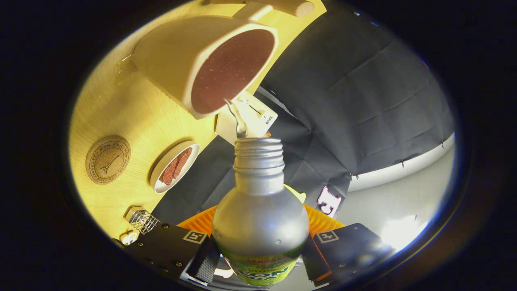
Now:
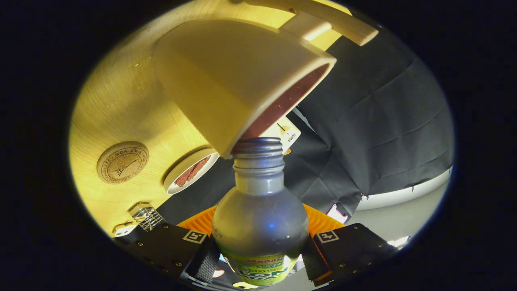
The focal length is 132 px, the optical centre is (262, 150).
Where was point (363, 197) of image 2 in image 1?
[353, 177]
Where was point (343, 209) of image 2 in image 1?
[335, 191]
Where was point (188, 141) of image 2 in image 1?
[167, 133]
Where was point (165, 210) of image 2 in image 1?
[159, 212]
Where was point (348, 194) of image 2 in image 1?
[337, 175]
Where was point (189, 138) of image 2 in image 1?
[168, 130]
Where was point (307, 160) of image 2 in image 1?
[289, 144]
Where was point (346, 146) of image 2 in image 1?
[327, 127]
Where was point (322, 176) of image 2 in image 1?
[307, 159]
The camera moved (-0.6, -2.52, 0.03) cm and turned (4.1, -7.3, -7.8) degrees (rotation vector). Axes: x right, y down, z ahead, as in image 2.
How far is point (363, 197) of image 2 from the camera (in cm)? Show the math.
Same point in image 1: (353, 177)
Lens distortion: too large to triangulate
Depth ~ 114.5 cm
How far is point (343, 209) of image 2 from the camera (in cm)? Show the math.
Same point in image 1: (335, 191)
Lens distortion: too large to triangulate
Depth ~ 93.7 cm
